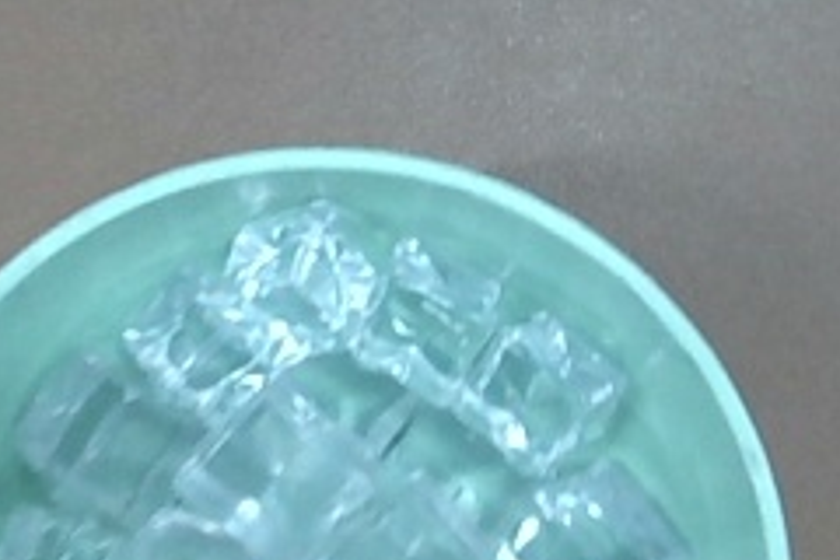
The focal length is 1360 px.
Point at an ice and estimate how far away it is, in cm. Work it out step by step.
Location: (544, 393)
Edge pixels: (494, 343), (593, 442)
Size in the image = sqrt((593 - 494)^2 + (442 - 343)^2) = 140 px
Physical size: about 2.2 cm
Depth = focal length * physical size / size in the image = 1360 * 2.2 / 140 = 21.4 cm
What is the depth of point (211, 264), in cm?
20.8
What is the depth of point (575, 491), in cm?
21.5
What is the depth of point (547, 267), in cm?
19.9
